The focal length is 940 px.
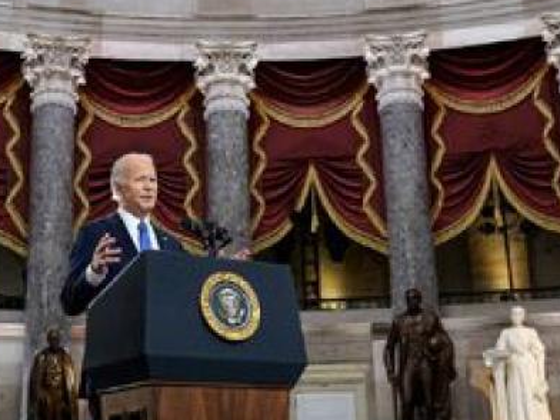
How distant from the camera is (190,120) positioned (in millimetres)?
15685

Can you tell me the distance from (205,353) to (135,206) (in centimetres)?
104

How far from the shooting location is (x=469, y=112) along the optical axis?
1576cm

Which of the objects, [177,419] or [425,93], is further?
[425,93]

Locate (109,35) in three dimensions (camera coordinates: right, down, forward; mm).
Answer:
(-2801, -2872, 15320)

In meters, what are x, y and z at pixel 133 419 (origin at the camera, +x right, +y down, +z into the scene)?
(-0.56, 0.80, 3.54)

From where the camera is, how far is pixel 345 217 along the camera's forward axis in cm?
1528

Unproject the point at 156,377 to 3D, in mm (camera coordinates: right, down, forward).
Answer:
(-448, 610, 3371)

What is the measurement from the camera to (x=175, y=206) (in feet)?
49.5

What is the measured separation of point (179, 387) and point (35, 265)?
10.9m

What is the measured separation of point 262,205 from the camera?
15.3 m

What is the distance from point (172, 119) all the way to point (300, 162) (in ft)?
7.37

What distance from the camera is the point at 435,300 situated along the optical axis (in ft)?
47.2

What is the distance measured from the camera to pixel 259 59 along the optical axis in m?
15.8

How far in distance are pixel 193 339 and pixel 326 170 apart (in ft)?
39.7

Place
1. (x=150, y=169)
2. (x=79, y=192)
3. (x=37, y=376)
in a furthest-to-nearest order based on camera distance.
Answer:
(x=79, y=192) → (x=37, y=376) → (x=150, y=169)

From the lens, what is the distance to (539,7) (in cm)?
1544

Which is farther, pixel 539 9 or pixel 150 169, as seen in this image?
pixel 539 9

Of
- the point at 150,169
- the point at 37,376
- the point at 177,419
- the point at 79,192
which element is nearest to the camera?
the point at 177,419

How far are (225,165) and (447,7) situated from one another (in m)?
4.38

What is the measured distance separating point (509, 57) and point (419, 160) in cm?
244

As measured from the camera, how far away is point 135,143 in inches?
606
